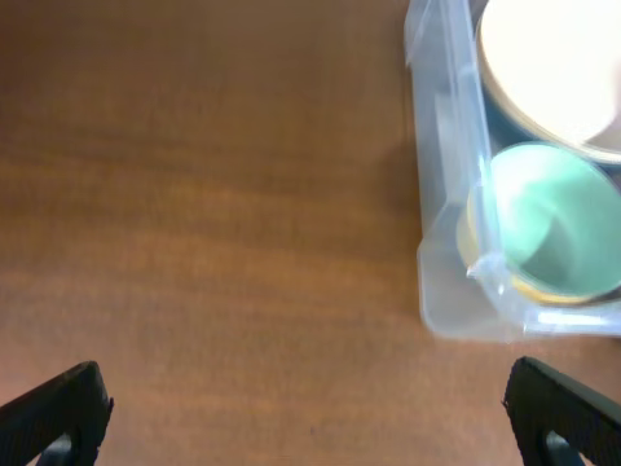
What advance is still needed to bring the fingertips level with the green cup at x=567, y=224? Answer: Roughly 9.7 in ahead of the tips.
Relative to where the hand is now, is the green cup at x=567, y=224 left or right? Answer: right
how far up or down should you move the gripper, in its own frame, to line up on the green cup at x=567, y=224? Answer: The gripper should go 2.9 in down.
